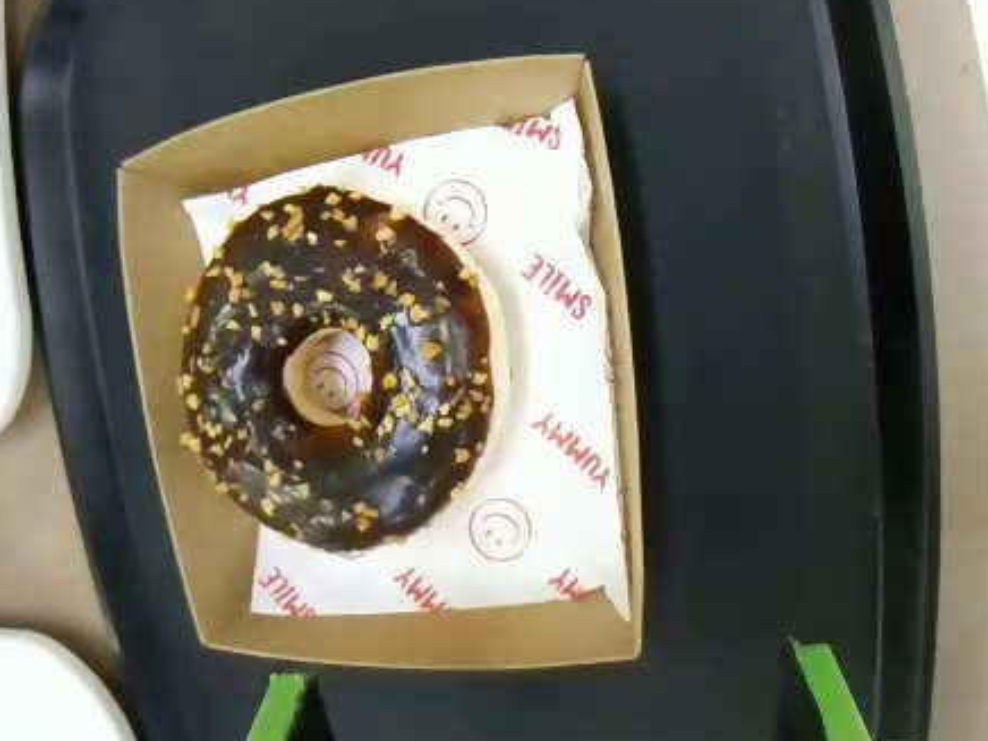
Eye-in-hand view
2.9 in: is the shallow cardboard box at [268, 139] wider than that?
Yep
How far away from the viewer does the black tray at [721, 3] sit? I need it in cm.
Around 19.0 cm
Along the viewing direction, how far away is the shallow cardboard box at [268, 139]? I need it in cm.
Around 20.4 cm
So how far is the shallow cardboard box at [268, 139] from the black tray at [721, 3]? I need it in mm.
Around 126 mm
